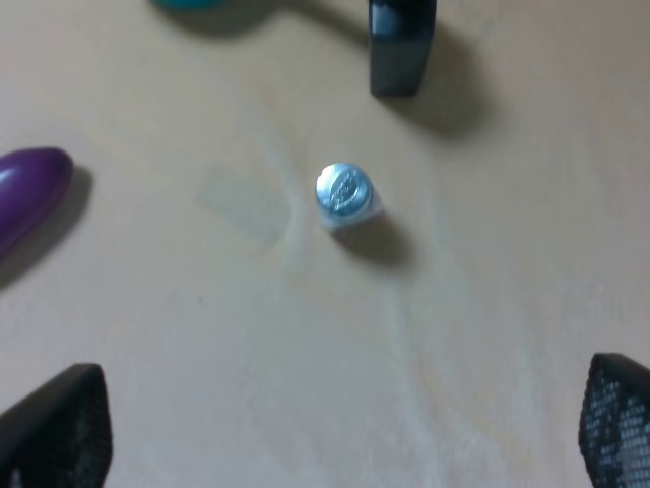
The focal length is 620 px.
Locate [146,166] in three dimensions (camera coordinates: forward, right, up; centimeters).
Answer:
(42.7, -12.4, 5.4)

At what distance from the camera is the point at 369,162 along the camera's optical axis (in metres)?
0.418

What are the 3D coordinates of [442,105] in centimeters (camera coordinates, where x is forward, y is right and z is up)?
(41.7, 7.7, 9.4)

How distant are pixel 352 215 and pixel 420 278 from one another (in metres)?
0.095

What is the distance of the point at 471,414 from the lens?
0.406 metres

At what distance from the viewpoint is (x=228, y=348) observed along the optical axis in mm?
419

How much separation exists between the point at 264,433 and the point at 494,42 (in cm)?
30.3

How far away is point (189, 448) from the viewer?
41.7cm

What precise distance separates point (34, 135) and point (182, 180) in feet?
0.357

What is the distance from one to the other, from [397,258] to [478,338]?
0.074 m

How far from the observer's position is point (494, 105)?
415 mm

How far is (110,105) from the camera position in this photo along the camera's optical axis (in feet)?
1.414

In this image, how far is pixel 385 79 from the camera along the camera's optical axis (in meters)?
0.387

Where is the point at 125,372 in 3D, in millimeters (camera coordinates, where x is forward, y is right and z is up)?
(422, -137, -87)

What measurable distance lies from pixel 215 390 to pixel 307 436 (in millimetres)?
68

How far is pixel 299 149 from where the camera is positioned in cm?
42.2

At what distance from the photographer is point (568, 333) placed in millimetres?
405

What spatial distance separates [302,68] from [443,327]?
19.9cm
